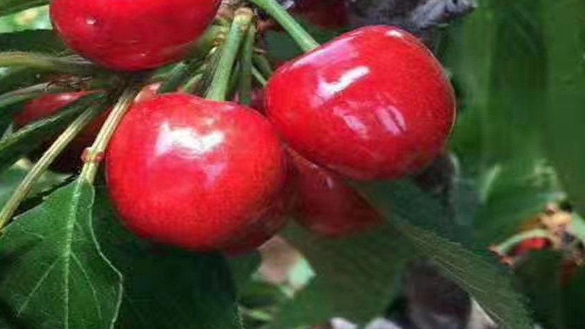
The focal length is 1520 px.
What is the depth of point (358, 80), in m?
0.20
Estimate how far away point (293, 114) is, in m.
0.20
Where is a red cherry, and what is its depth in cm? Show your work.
Location: (364, 105)
Edges: (265, 100), (455, 108)
Apparent size = √((455 − 265)² + (108 − 100)²) = 190 px
Physical size ≈ 2.5 cm
Distance = focal length × physical size / apparent size = 1520 × 2.5 / 190 = 20.0 cm
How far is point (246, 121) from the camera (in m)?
0.20
